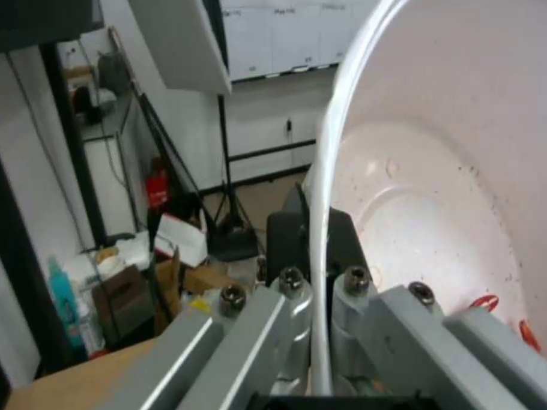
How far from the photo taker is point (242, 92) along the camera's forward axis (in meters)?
2.693

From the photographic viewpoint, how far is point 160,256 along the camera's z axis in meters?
1.550

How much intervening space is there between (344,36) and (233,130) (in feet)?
4.088

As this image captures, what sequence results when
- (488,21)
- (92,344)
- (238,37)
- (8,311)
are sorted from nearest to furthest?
(488,21) < (8,311) < (92,344) < (238,37)

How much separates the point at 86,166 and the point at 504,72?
48.52 inches

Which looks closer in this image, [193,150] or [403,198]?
[403,198]

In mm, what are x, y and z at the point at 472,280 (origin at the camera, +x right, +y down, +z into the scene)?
(144, 41, 207)

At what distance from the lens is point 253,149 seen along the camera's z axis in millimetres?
2916

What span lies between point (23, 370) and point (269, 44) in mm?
2331

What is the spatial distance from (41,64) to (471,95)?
1.187m

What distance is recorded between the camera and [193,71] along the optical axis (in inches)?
57.95

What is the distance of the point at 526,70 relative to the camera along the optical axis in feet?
0.608

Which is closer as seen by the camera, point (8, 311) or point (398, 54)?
point (398, 54)

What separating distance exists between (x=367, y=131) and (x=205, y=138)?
8.753ft

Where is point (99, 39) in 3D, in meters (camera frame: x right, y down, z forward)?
(-1.256, -0.894, 2.089)

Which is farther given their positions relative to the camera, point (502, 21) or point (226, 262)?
point (226, 262)

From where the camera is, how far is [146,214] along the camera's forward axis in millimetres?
2097

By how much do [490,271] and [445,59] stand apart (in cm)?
12.0

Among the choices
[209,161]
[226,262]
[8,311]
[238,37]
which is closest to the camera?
[8,311]

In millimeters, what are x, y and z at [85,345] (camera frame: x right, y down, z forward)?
(-495, 277, 761)

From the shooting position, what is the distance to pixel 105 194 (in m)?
1.483

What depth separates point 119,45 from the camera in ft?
7.061

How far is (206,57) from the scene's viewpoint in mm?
1367
